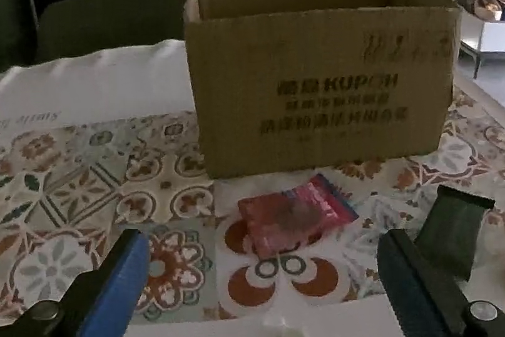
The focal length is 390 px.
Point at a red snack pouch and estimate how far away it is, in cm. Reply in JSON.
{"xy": [290, 218], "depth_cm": 27.9}
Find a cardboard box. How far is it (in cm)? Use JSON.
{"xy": [321, 69], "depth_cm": 29.4}
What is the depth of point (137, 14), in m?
0.735
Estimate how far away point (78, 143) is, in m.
0.421
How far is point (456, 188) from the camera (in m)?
0.313
